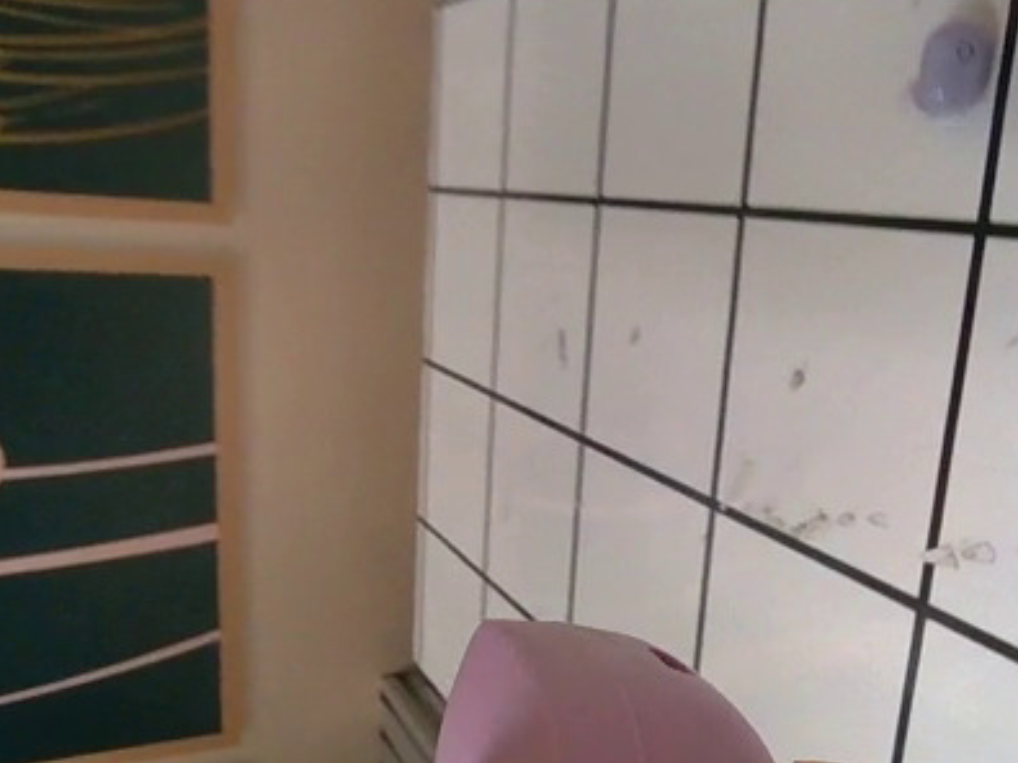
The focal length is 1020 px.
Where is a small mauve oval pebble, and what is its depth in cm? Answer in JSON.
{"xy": [960, 50], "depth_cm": 24.3}
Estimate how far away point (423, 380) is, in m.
0.620
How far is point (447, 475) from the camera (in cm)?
59.4
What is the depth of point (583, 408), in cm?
44.0
